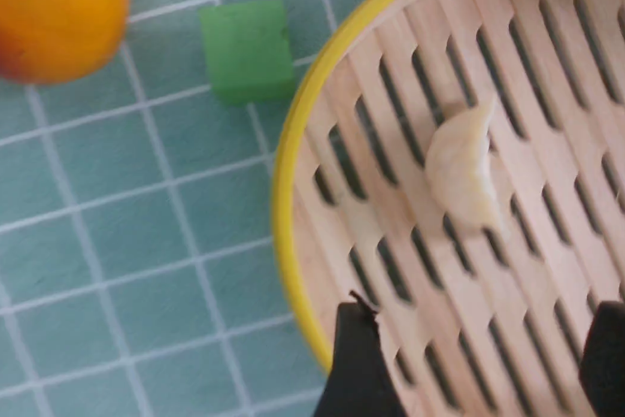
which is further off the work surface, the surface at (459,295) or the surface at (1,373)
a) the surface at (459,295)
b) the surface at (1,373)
a
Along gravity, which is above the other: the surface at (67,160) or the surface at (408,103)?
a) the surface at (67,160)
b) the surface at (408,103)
b
